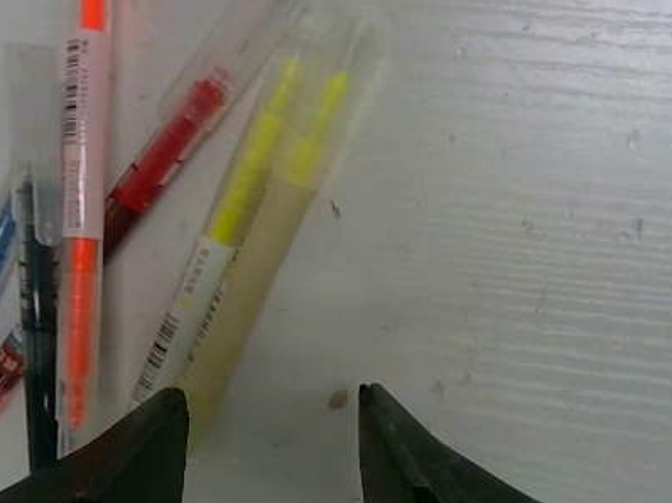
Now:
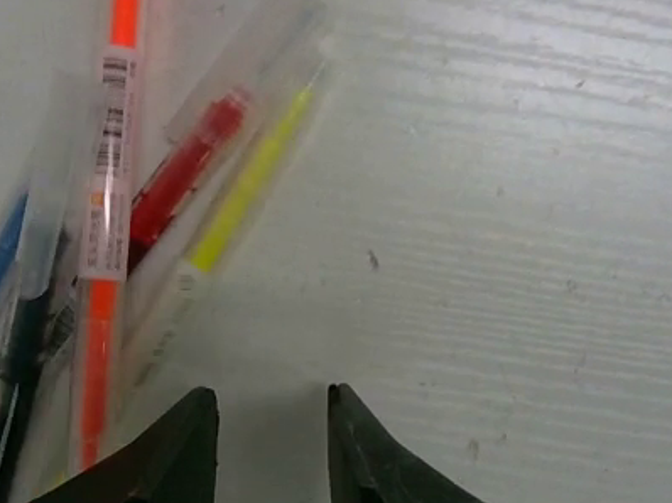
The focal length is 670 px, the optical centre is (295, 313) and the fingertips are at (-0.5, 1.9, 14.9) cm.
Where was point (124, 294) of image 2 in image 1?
[108, 252]
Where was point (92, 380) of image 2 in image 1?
[77, 327]
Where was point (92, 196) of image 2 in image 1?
[64, 164]
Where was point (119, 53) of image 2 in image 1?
[84, 35]
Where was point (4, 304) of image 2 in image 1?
[13, 263]
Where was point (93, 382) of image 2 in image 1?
[79, 329]
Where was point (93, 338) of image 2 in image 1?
[77, 289]
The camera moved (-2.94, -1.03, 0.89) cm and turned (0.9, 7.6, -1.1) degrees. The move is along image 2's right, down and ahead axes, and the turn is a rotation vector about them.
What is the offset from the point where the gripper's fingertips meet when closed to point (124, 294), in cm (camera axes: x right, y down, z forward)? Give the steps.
Same point in image 1: (108, 252)
Lens distortion: small
With the camera's turn undone = (108, 252) rotated by (-0.9, -7.6, 1.1) degrees = (9, 255)
Disparity in x = 9 − 124 = -115 px
Pixels from centre = 9 − 295 = -286 px
Depth = (focal length × move right − pixels from centre × move ahead) ÷ disparity = (670 × (-2.94) − (-286) × 0.89) ÷ (-115) = (-1969.8 − (-254.54)) ÷ (-115) = -1715.26 ÷ (-115) = 14.9 cm
Right of the camera = (x − centre x) × depth ÷ focal length = (124 − 295) × 14.9 ÷ 670 = -3.8 cm
Down from the camera = (y − centre y) × depth ÷ focal length = (294 − 313) × 14.9 ÷ 670 = -0.4 cm
Offset = (right, down, depth) − fingertips = (-3.8, -0.4, 14.9) − (-0.5, 1.9, 14.9) = (-3.3, -2.3, 0.0) cm
Would closing now pinch that exact spot? no
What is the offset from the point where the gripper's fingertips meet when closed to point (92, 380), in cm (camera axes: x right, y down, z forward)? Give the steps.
Same point in image 1: (77, 327)
Lens distortion: small
With the camera's turn undone = (77, 327) rotated by (-0.9, -7.6, 1.1) degrees = (-27, 333)
Disparity in x = -27 − 92 = -119 px
Pixels from centre = -27 − 295 = -322 px
Depth = (focal length × move right − pixels from centre × move ahead) ÷ disparity = (670 × (-2.94) − (-322) × 0.89) ÷ (-119) = (-1969.8 − (-286.58)) ÷ (-119) = -1683.22 ÷ (-119) = 14.1 cm
Right of the camera = (x − centre x) × depth ÷ focal length = (92 − 295) × 14.1 ÷ 670 = -4.3 cm
Down from the camera = (y − centre y) × depth ÷ focal length = (380 − 313) × 14.1 ÷ 670 = 1.4 cm
Offset = (right, down, depth) − fingertips = (-4.3, 1.4, 14.1) − (-0.5, 1.9, 14.9) = (-3.8, -0.5, -0.8) cm
Would closing now pinch that exact spot? maybe
